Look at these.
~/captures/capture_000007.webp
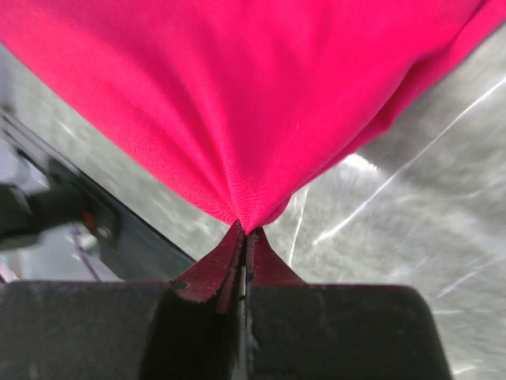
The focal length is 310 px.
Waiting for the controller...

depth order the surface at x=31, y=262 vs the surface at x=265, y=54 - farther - The surface at x=31, y=262.
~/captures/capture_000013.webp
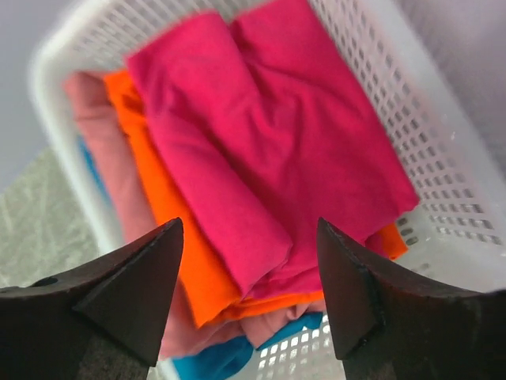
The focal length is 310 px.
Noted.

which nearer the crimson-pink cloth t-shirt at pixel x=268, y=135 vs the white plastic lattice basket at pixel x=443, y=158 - The white plastic lattice basket.
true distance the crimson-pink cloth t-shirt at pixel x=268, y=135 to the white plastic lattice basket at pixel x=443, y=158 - 11 cm.
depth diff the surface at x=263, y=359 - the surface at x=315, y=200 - 4 cm.
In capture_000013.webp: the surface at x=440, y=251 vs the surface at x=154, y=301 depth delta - 14 cm.
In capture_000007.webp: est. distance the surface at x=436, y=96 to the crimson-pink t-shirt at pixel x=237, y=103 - 12 cm.
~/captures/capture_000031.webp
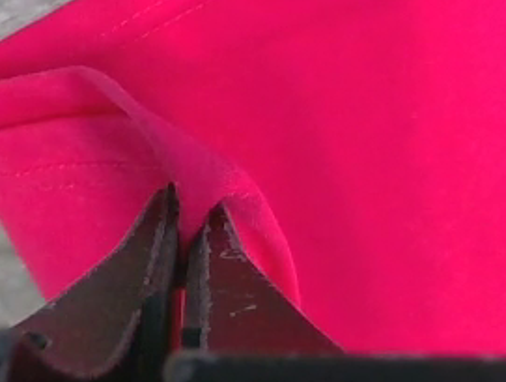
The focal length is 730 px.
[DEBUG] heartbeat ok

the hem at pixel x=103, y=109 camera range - 19 cm.
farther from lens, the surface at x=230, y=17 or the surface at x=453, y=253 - The surface at x=453, y=253.
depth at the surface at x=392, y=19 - 21 cm.
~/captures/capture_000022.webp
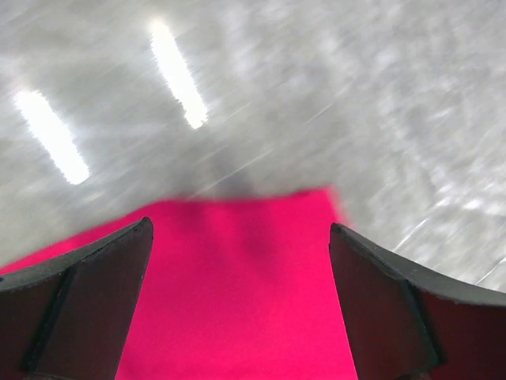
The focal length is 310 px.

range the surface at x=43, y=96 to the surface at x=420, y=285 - 25 cm.
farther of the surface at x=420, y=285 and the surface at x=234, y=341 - The surface at x=234, y=341.
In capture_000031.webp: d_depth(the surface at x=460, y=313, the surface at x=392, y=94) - 4 cm.
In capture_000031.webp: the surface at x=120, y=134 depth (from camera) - 20 cm.
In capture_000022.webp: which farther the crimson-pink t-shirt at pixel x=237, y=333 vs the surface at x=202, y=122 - The crimson-pink t-shirt at pixel x=237, y=333.
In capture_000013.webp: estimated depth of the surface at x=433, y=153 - 19 cm.
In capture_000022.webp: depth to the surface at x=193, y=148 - 25 cm.
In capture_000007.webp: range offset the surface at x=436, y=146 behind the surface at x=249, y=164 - 3 cm.
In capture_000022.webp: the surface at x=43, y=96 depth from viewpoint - 21 cm.
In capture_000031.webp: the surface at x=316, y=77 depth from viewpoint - 21 cm.
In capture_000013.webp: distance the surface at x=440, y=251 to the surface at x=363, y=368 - 20 cm.
